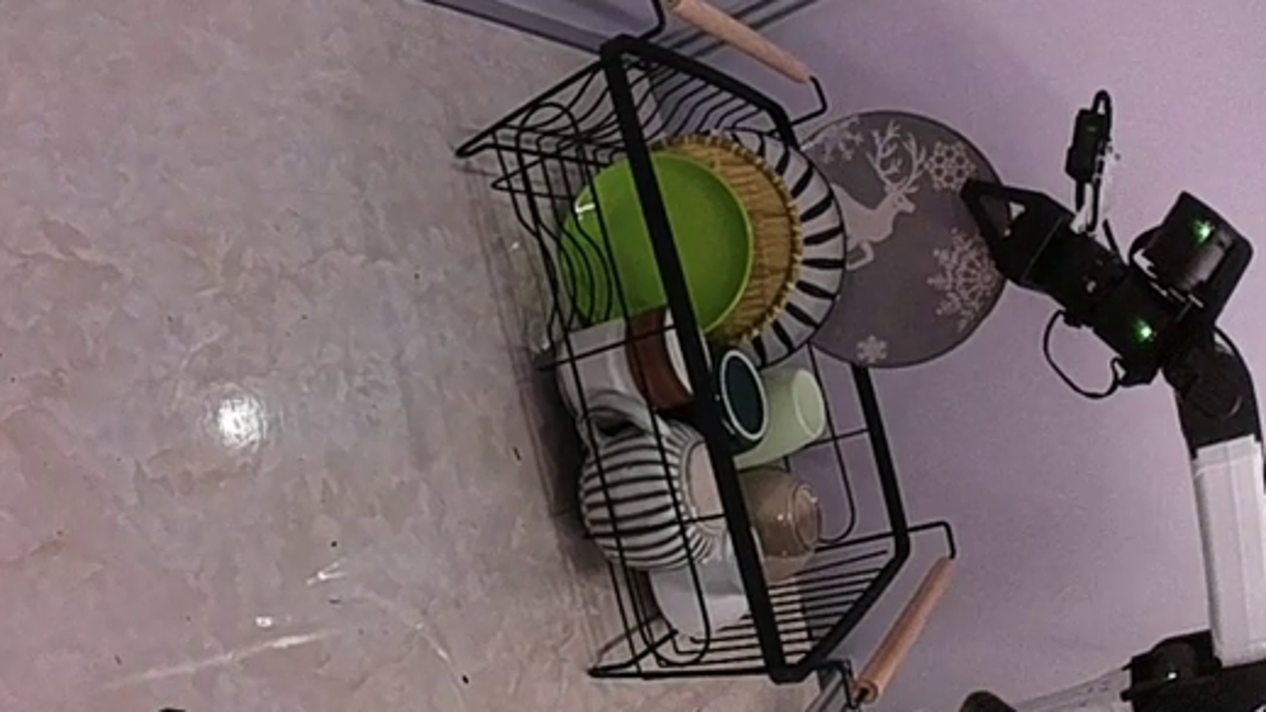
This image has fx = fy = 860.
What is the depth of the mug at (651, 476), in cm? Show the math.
True span ~ 10.4 cm
Opposite edges: (651, 410), (651, 569)
Span in the image = 569 - 410 = 159 px
Distance = focal length * true span / span in the image = 860 * 10.4 / 159 = 56.3 cm
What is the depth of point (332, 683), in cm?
41.1
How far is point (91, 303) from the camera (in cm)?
36.7
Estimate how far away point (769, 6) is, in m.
0.888
